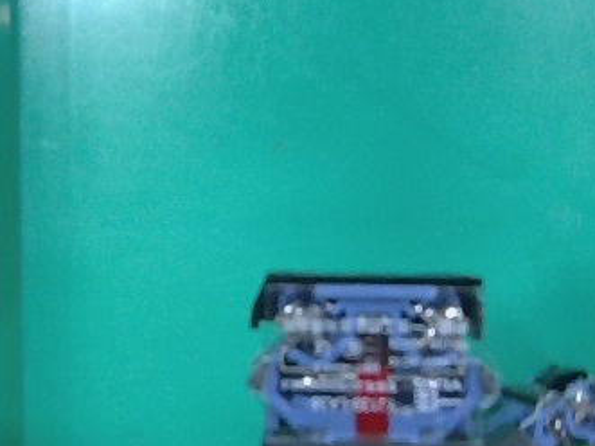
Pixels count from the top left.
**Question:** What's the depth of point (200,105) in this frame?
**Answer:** Approx. 8.9 inches.

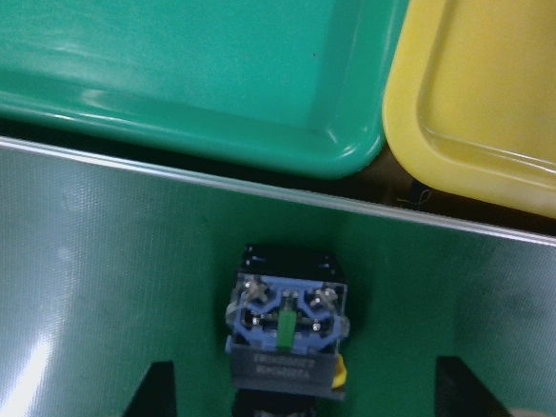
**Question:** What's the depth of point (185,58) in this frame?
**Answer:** Approx. 8.2 inches.

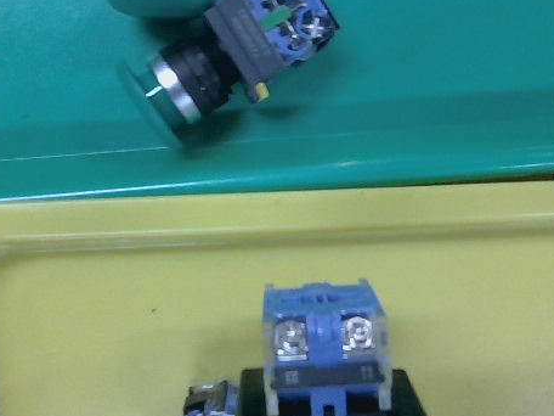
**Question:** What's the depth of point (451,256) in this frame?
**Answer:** Approx. 9.8 inches.

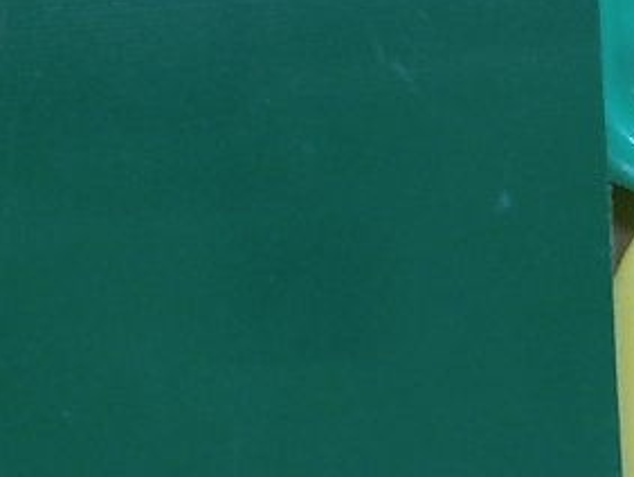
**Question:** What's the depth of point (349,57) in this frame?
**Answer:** Approx. 6.9 inches.

